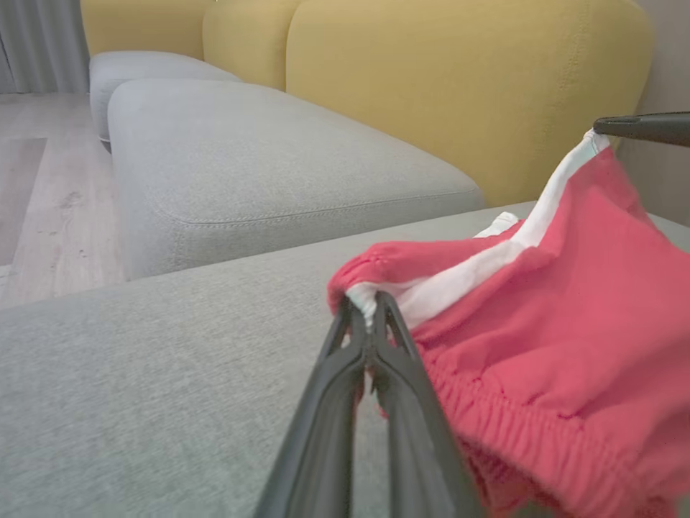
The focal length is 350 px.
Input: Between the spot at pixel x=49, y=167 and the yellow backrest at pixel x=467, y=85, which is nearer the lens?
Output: The yellow backrest at pixel x=467, y=85
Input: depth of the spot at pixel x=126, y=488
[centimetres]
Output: 11.7 cm
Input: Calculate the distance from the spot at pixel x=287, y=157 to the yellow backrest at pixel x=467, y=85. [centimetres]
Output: 41.3 cm
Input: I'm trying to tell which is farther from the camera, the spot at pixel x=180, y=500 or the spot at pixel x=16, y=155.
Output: The spot at pixel x=16, y=155
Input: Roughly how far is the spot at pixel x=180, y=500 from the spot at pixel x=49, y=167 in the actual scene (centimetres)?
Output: 170.3 cm
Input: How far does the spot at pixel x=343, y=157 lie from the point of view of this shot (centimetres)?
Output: 57.0 cm
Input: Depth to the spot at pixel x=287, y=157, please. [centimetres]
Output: 53.6 cm
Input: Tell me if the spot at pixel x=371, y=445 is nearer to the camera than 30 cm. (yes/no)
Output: Yes
